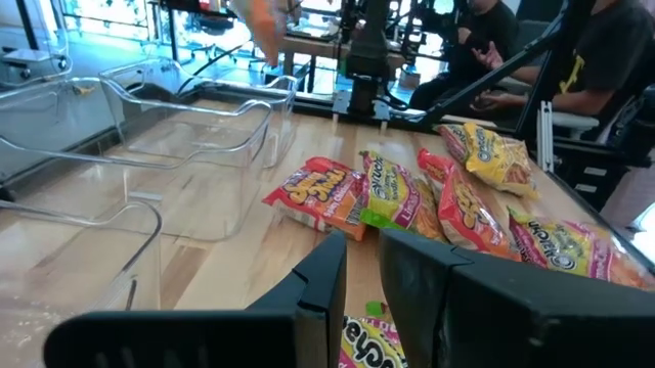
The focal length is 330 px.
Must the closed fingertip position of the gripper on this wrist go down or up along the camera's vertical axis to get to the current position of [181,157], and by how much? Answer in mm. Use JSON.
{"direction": "up", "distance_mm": 63}

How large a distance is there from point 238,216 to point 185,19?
11.603 feet

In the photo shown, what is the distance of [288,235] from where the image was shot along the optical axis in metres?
0.37

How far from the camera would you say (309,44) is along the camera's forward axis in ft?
4.90

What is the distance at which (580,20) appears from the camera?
634 millimetres

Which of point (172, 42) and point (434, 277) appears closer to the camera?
point (434, 277)

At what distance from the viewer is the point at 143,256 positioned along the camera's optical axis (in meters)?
0.30

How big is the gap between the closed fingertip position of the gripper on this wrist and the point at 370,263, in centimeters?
24.0

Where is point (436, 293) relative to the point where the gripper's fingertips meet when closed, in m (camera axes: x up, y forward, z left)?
(-0.002, -0.045, -0.010)

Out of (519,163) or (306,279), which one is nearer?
(306,279)

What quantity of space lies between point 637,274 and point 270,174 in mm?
440

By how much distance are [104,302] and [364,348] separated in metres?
0.21

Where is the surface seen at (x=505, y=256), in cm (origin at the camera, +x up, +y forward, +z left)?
(-7.4, 35.5, -18.8)

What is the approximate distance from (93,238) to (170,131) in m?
0.24

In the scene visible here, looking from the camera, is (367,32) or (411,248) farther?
(367,32)

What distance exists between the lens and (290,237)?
36.3cm

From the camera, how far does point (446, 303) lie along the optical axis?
0.197ft

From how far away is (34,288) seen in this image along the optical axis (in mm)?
263

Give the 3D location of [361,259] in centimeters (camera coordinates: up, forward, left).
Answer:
(-7.5, 34.4, -3.2)

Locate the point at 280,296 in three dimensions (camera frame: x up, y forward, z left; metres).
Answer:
(-0.021, 0.062, 0.009)

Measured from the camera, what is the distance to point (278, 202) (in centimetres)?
37.9

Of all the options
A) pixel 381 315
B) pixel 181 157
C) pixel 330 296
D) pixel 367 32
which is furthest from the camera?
pixel 367 32

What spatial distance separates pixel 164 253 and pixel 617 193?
3.336 ft

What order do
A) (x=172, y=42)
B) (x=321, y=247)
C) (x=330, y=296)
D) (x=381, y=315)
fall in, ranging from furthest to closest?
1. (x=172, y=42)
2. (x=381, y=315)
3. (x=321, y=247)
4. (x=330, y=296)

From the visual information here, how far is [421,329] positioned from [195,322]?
0.05 m

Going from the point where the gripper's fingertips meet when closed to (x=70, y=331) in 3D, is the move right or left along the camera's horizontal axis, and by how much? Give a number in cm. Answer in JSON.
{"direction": "left", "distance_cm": 3.8}

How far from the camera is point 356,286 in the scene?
309mm
